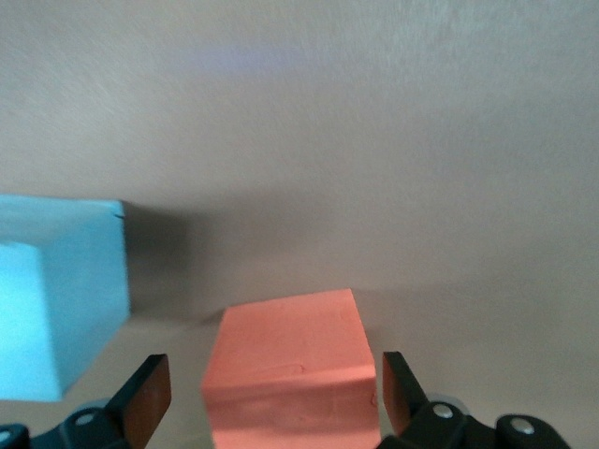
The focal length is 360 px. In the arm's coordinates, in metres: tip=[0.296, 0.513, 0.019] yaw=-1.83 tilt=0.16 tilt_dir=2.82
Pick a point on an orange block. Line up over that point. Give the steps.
Orange block: pixel (290, 381)
Where the gripper would land: (277, 357)
Error right in the picture ≈ 0.008 m
Error up in the picture ≈ 0.021 m (as if seen from straight overhead; perspective puts the point's pixel below the landing spot)
Picture right, in the arm's axes = (cos(yaw), sin(yaw)) = (cos(-1.83), sin(-1.83)) = (-0.256, -0.967)
Picture up, in the arm's axes = (-sin(yaw), cos(yaw)) = (0.967, -0.256)
Move = error right × picture right + error up × picture up = 0.008 × (-0.256, -0.967) + 0.021 × (0.967, -0.256) = (0.018, -0.013) m
Target = tip + move = (0.296, 0.513) + (0.018, -0.013) = (0.314, 0.500) m
Length of the move = √(0.018² + (-0.013)²) = 0.022 m
Already lined up (within 0.02 m)? 0.022 ≥ 0.02, so no
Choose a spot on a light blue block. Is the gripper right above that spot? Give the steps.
Light blue block: pixel (63, 266)
Where the gripper would land: (277, 357)
Error right in the picture ≈ -0.069 m
Error up in the picture ≈ 0.056 m
Picture right, in the arm's axes = (cos(yaw), sin(yaw)) = (cos(-1.83), sin(-1.83)) = (-0.256, -0.967)
Picture up, in the arm's axes = (-sin(yaw), cos(yaw)) = (0.967, -0.256)
Move = error right × picture right + error up × picture up = -0.069 × (-0.256, -0.967) + 0.056 × (0.967, -0.256) = (0.072, 0.052) m
Target = tip + move = (0.296, 0.513) + (0.072, 0.052) = (0.368, 0.565) m
Length of the move = √(0.072² + 0.052²) = 0.089 m
Lined up (within 0.02 m)? 0.089 ≥ 0.02, so no
